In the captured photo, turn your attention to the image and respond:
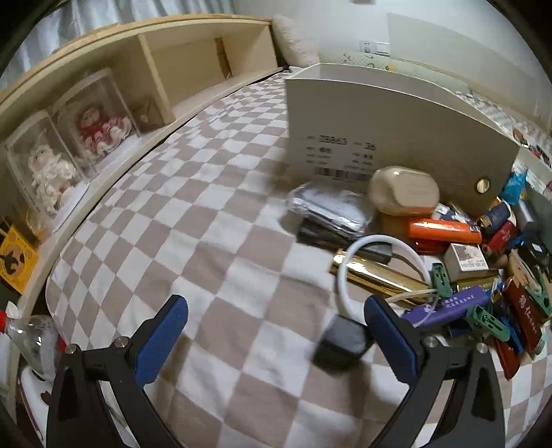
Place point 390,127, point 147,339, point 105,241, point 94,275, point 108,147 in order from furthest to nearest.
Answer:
1. point 108,147
2. point 105,241
3. point 94,275
4. point 390,127
5. point 147,339

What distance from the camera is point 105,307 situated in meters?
0.146

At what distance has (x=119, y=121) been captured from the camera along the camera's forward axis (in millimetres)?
334

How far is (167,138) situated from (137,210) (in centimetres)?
25.6

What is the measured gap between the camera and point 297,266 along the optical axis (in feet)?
0.516

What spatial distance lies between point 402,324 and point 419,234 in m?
0.110

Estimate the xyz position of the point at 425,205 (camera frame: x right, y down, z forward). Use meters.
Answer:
(0.130, -0.027, 0.147)

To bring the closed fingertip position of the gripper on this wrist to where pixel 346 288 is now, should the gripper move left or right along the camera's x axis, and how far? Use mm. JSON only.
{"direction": "right", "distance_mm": 51}

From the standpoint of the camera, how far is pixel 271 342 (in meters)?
0.121

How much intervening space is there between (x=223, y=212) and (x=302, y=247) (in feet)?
0.283

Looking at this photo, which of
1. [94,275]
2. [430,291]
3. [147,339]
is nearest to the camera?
[147,339]

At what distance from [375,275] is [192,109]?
21.55 inches

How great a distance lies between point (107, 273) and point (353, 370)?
9.41 inches

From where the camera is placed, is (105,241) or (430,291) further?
(105,241)

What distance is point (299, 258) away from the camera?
0.162 m

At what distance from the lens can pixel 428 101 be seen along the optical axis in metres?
0.114

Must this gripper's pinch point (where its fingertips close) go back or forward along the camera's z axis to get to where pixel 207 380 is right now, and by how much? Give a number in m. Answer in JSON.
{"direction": "back", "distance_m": 0.024}

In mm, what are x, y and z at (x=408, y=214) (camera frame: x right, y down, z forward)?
(115, -19, 155)

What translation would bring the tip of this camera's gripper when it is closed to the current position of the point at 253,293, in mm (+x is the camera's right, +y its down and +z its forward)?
(-14, 5, 15)

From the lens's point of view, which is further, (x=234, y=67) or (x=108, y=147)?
(x=234, y=67)

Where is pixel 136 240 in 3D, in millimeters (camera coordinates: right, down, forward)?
(-148, 4, 195)

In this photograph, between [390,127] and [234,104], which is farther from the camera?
[234,104]

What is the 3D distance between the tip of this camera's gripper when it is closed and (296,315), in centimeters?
2.3

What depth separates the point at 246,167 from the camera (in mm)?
256

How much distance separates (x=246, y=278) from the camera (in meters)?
0.154

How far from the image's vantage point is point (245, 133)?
1.091 feet

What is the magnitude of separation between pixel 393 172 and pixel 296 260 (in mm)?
106
